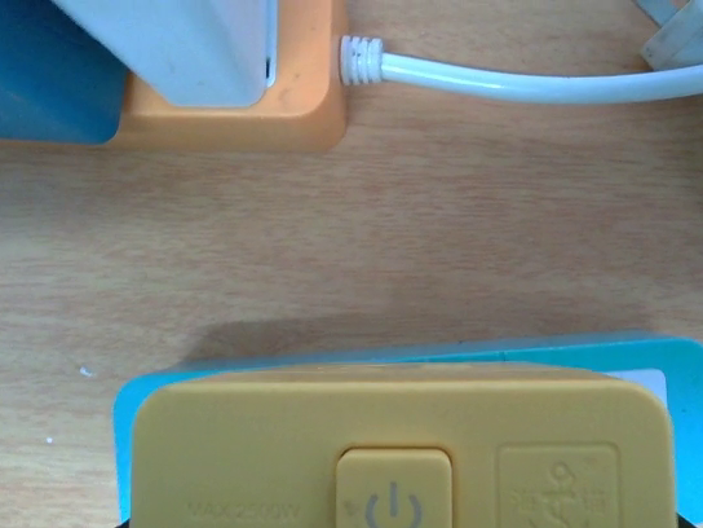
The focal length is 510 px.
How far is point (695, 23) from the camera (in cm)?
13.3
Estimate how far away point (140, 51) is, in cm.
10.1
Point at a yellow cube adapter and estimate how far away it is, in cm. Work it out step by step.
Position in the image: (399, 440)
Opposite edges: (133, 493), (673, 493)
Apparent size = 673 - 133 = 540 px
Physical size ≈ 5.9 cm
Depth = focal length · physical size / apparent size = 510 · 5.9 / 540 = 5.6 cm
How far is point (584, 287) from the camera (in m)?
0.160
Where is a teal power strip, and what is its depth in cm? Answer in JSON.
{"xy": [699, 440], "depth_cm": 12.9}
